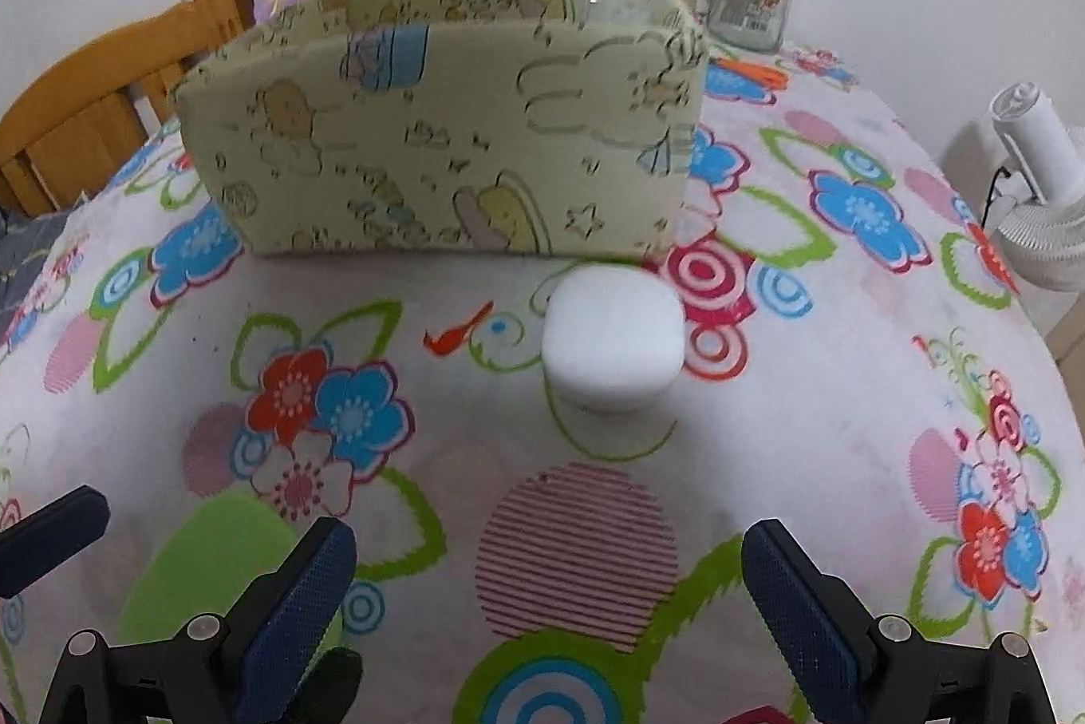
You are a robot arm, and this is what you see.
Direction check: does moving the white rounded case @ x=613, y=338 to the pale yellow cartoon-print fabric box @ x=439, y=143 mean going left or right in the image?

left

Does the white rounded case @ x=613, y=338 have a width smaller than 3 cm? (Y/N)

N

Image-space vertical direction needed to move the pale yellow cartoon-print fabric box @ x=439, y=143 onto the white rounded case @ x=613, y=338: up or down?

down

